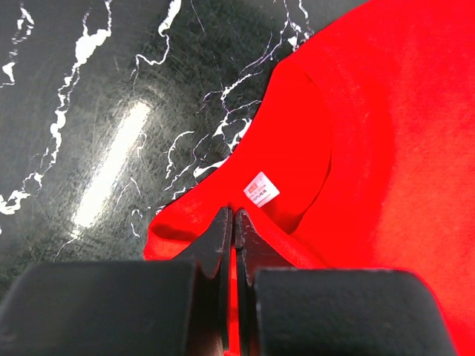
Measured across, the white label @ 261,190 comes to 1.9 cm.
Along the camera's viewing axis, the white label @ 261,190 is 20.3 cm out.
